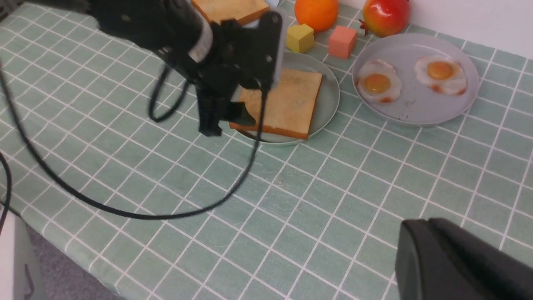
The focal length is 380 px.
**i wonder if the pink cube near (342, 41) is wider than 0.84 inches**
yes

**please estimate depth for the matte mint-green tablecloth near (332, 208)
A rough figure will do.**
About 20 inches from the camera.

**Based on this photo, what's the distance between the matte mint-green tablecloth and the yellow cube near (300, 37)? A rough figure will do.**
I get 12 inches.

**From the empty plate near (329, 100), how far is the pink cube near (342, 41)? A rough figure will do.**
Looks like 4 inches.

